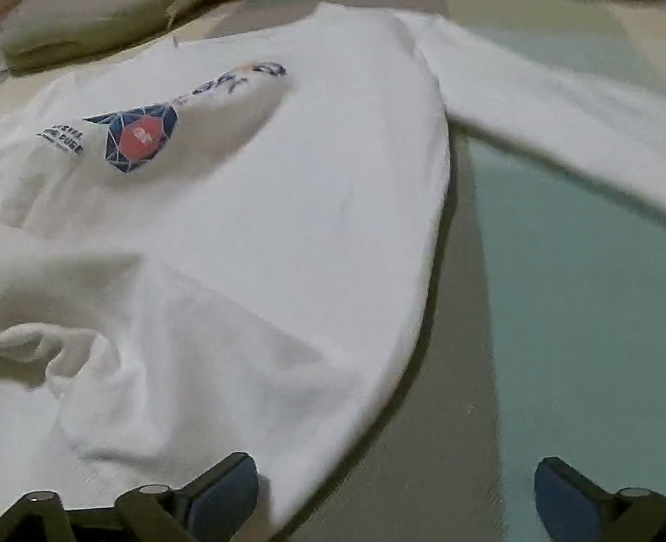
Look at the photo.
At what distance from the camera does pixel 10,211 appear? I'd say 21.3 cm.
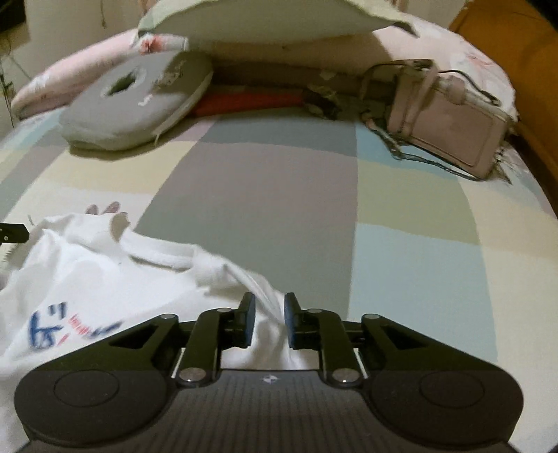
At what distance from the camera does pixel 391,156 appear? I'd say 34.4 cm.
